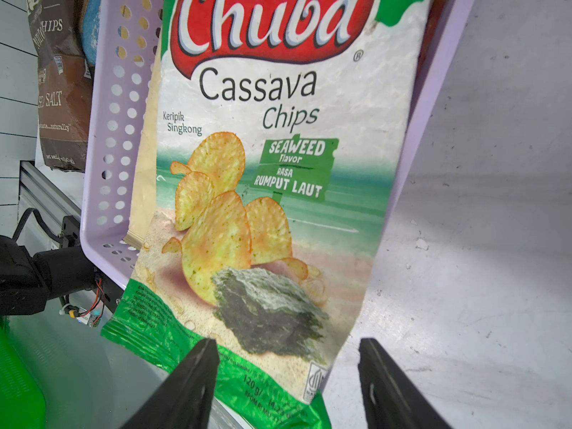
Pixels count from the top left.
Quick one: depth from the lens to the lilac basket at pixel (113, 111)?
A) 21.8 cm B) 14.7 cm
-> A
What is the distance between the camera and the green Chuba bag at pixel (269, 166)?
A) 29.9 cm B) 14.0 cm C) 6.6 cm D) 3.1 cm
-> B
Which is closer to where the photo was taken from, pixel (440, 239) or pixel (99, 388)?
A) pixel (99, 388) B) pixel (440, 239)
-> B
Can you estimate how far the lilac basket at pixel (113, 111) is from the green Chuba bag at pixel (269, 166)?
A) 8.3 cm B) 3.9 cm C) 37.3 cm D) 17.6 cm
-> D
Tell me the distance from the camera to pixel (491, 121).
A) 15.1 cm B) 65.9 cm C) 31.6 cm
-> A
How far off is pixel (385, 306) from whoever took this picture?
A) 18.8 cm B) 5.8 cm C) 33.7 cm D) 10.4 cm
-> A
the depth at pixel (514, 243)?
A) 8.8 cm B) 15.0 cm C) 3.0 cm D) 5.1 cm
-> B
